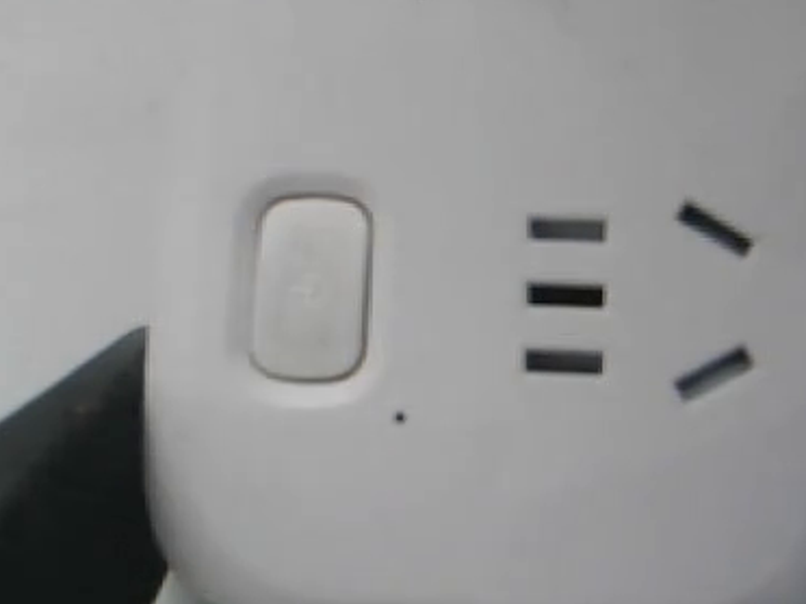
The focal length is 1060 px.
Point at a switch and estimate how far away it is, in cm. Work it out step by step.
Pixel: (315, 239)
Endpoints: (306, 379), (315, 197)
Size in the image = √((315 - 306)² + (379 - 197)²) = 182 px
True size ≈ 1.7 cm
Depth = focal length × true size / size in the image = 1060 × 1.7 / 182 = 9.9 cm
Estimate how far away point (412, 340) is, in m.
0.10
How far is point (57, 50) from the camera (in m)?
0.13
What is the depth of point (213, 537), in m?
0.10
